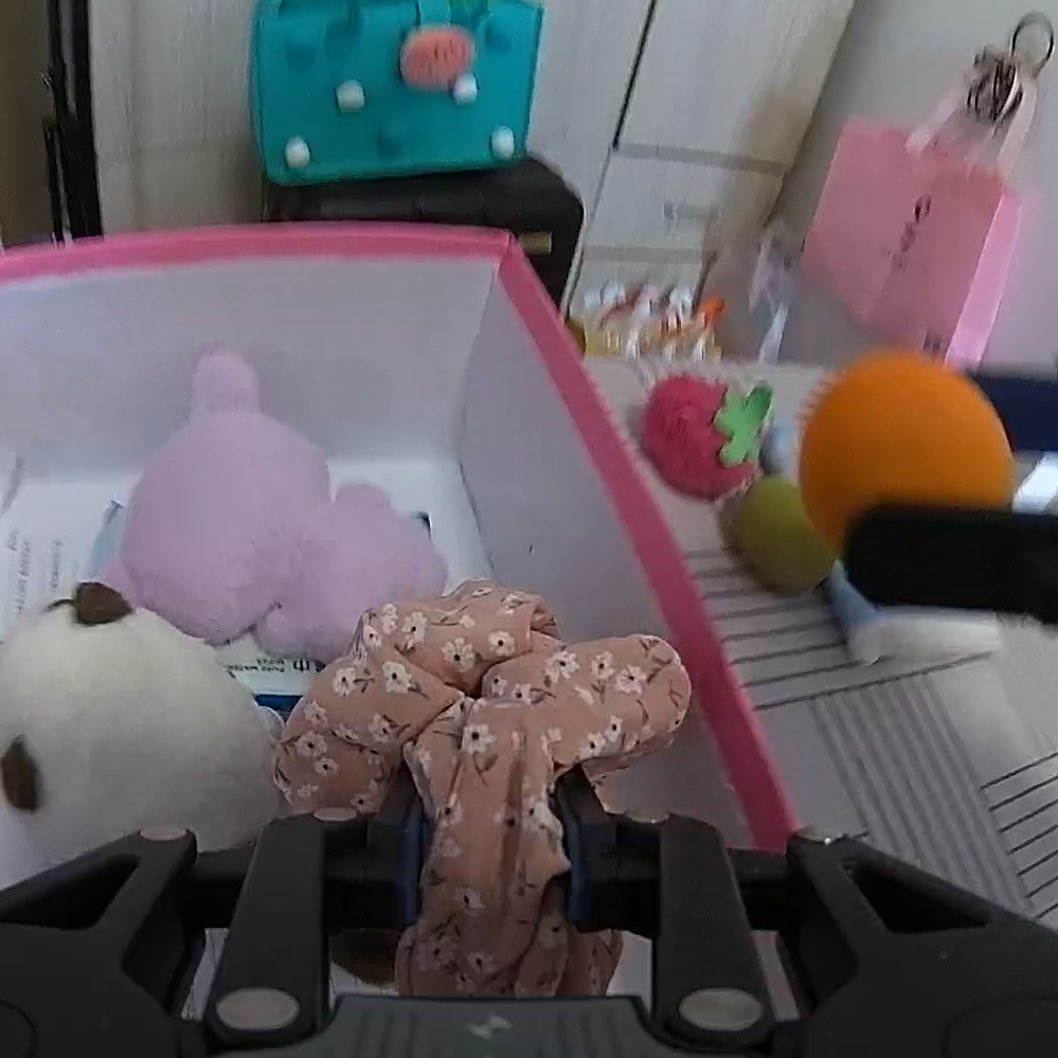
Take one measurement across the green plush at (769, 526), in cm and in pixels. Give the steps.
Physical size ≈ 5.1 cm
Edge pixels: (748, 487), (805, 591)
Size in the image = √((805 − 748)² + (591 − 487)²) = 119 px
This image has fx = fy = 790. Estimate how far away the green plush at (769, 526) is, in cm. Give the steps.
Depth = focal length × physical size / size in the image = 790 × 5.1 / 119 = 33.9 cm
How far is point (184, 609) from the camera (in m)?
0.223
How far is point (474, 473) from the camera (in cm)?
30.9
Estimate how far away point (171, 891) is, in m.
0.084
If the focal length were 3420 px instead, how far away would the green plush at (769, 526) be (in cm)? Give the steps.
Depth = focal length × physical size / size in the image = 3420 × 5.1 / 119 = 146.6 cm
